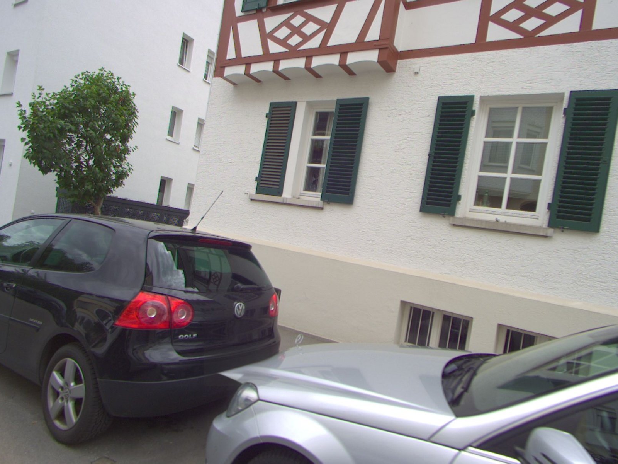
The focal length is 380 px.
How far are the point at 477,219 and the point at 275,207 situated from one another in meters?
3.35

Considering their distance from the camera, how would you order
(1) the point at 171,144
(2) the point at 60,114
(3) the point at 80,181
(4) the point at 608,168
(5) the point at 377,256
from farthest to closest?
(1) the point at 171,144, (3) the point at 80,181, (2) the point at 60,114, (5) the point at 377,256, (4) the point at 608,168

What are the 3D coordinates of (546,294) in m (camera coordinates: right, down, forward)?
(2.80, 0.71, 4.29)

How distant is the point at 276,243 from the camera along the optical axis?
6564mm

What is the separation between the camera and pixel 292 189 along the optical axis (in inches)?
257

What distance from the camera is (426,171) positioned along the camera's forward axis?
5224 millimetres

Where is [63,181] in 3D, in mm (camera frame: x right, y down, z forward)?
(-6233, -1229, 10193)

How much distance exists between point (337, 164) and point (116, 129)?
7.13m

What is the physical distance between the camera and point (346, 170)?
5.87m

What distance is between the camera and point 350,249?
19.1 feet

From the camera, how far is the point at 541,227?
171 inches

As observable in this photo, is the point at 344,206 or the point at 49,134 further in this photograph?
the point at 49,134

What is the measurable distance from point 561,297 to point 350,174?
322cm

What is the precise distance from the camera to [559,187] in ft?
14.0

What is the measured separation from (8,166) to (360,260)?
1205cm

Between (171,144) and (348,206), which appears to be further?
(171,144)

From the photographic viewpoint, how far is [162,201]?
15853mm

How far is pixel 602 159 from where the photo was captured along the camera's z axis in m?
4.09

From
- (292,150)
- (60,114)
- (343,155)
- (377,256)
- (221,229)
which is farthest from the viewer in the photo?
(60,114)

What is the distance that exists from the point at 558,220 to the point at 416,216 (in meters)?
1.72

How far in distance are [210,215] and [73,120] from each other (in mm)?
4852

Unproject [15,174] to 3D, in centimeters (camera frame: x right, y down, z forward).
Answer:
(-861, -163, 1189)

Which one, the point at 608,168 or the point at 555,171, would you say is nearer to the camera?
the point at 608,168
